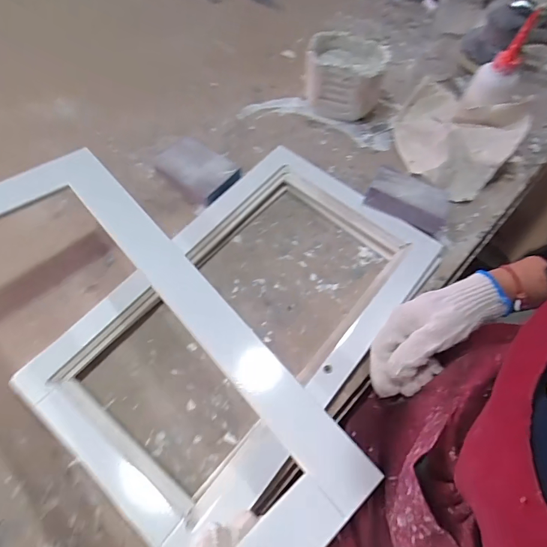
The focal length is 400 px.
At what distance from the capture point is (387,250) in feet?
1.625

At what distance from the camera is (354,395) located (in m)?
0.436

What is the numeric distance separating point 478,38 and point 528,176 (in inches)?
10.65

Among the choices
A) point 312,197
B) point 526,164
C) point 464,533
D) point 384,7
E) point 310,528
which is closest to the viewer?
point 310,528

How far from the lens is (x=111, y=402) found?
413 mm

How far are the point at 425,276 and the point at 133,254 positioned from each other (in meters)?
0.325

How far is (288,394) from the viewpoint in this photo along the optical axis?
0.317 meters

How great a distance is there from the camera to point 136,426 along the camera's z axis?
403mm

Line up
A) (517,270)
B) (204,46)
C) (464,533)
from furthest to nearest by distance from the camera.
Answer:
(204,46) > (517,270) > (464,533)

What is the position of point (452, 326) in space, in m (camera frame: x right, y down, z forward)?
(0.169, 0.050, 0.379)

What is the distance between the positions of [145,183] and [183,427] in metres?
0.325

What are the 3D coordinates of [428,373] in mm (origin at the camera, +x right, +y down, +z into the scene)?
(163, 106, 423)

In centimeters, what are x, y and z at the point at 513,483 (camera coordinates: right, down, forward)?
(12.6, 11.0, 21.0)

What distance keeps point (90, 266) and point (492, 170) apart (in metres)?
0.536

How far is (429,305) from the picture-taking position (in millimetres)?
394

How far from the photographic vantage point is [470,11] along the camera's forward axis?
706mm

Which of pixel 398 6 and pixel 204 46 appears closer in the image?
pixel 204 46

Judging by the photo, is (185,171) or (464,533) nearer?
(464,533)

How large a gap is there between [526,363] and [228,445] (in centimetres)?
27.7

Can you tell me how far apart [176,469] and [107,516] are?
0.229ft

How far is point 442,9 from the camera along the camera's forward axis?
29.39 inches

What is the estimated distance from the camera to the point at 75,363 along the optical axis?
0.412 m

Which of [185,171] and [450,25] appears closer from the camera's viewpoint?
[185,171]
